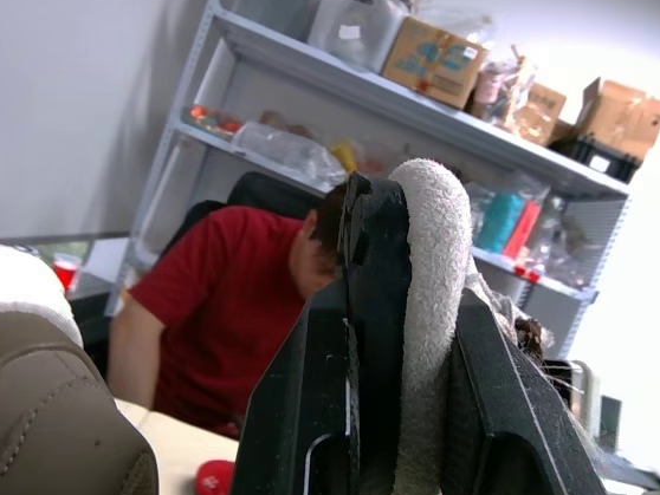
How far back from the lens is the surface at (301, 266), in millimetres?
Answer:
Around 891 millimetres.
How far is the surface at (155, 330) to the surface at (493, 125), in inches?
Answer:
approx 47.7 inches
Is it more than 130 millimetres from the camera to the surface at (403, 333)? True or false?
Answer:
False.
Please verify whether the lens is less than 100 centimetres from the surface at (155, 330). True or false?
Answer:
True.
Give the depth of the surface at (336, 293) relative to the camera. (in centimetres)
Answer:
Its depth is about 8.0 centimetres.
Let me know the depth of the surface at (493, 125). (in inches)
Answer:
59.8 inches, roughly.
